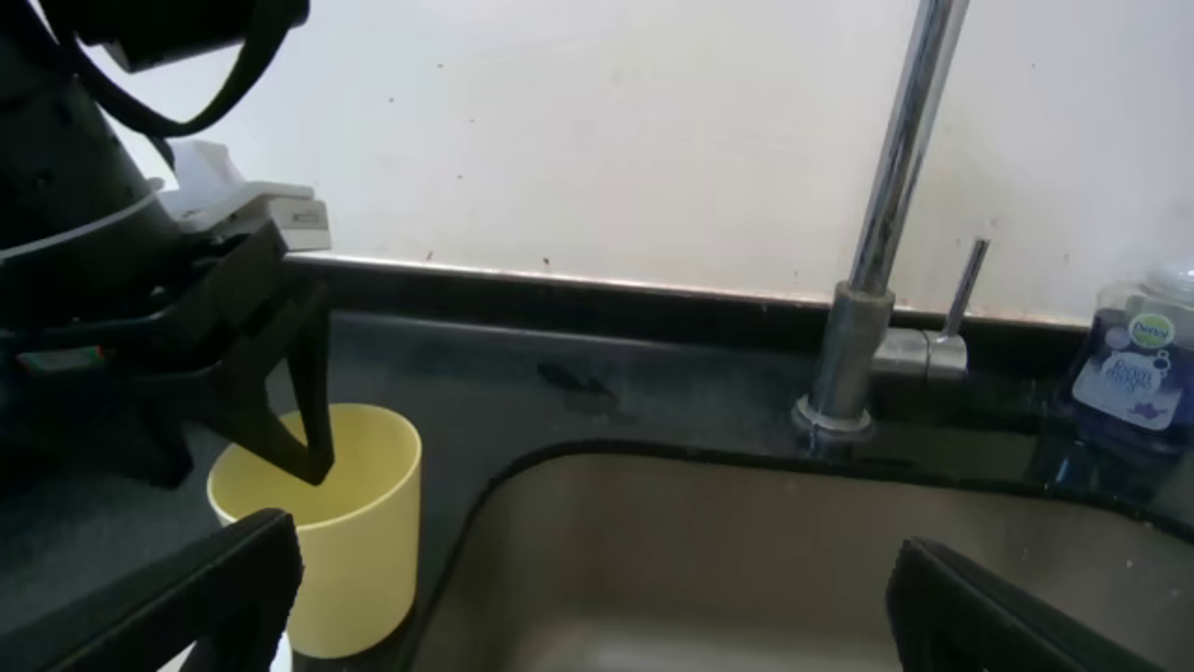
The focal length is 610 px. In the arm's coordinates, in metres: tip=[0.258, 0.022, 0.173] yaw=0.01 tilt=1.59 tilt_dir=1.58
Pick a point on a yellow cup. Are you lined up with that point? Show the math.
Yellow cup: pixel (364, 523)
Where the gripper would land if it went straight down: below the image
Error right in the image ≈ -0.085 m
Error up in the image ≈ 0.097 m
Image right, in the arm's axes = (cos(yaw), sin(yaw)) = (cos(0.01), sin(0.01)) = (1.000, 0.010)
Image up, in the arm's axes = (-sin(yaw), cos(yaw)) = (-0.010, 1.000)
Move = error right × image right + error up × image up = -0.085 × (1.000, 0.010) + 0.097 × (-0.010, 1.000) = (-0.086, 0.096) m
Target = tip + move = (0.258, 0.022) + (-0.086, 0.096) = (0.172, 0.118) m
Distance to move = √((-0.086)² + 0.096²) = 0.129 m
Lined up (within 0.02 m)? 0.129 ≥ 0.02, so no
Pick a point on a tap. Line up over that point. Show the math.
Tap: pixel (896, 206)
Where the gripper would land if it went straight down: below the image
Error right in the image ≈ 0.171 m
Error up in the image ≈ 0.282 m
Image right, in the arm's axes = (cos(yaw), sin(yaw)) = (cos(0.01), sin(0.01)) = (1.000, 0.010)
Image up, in the arm's axes = (-sin(yaw), cos(yaw)) = (-0.010, 1.000)
Move = error right × image right + error up × image up = 0.171 × (1.000, 0.010) + 0.282 × (-0.010, 1.000) = (0.168, 0.284) m
Target = tip + move = (0.258, 0.022) + (0.168, 0.284) = (0.426, 0.306) m
Distance to move = √(0.168² + 0.284²) = 0.330 m
Lined up before moving (within 0.02 m)? 0.330 ≥ 0.02, so no
